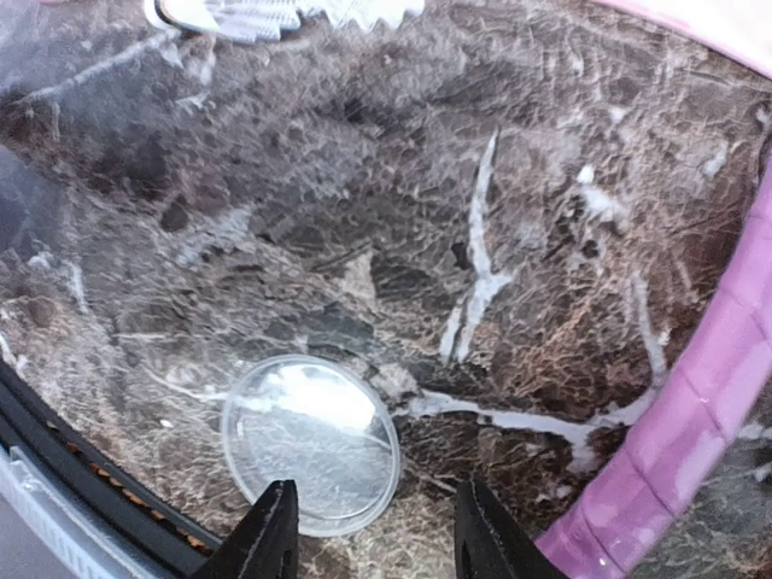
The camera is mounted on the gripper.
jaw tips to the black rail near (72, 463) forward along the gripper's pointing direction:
5.8 centimeters.
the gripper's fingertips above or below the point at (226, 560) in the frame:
Above.
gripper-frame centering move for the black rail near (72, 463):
Left: 17.6 centimeters and down: 8.2 centimeters.
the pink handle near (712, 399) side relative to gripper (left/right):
Right.
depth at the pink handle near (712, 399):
7.9 centimeters.
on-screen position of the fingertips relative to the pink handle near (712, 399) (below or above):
Below.
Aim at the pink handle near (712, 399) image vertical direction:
Up.
